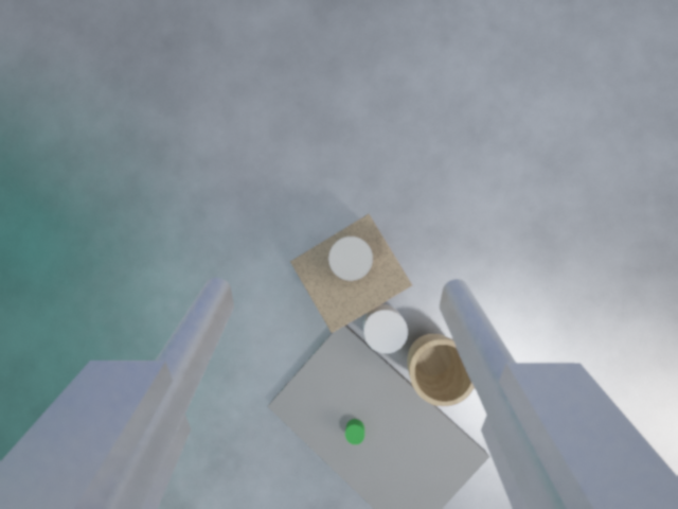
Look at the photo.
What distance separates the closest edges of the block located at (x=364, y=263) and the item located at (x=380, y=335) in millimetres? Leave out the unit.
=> 8
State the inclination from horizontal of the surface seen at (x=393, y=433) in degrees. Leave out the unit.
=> 0
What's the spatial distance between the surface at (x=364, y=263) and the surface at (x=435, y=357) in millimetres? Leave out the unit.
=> 125
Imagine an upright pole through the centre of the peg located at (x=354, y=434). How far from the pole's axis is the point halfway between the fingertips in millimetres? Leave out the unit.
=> 125
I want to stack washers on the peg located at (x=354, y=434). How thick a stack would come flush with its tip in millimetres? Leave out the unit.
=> 10
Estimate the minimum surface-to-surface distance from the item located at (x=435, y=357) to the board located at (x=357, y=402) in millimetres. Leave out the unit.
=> 8
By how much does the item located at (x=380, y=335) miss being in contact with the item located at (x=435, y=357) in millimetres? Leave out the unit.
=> 9
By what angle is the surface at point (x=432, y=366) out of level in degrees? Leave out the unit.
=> 0
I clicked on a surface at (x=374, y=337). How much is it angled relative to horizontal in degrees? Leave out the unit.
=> 0
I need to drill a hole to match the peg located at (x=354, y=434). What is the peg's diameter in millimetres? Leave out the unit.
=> 16
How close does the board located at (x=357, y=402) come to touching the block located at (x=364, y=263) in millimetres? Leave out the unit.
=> 5
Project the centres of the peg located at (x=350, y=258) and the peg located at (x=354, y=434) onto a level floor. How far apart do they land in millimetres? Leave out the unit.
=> 142
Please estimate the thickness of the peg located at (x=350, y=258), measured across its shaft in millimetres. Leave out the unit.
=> 28
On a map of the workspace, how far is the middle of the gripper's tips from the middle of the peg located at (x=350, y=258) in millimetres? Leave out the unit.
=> 18
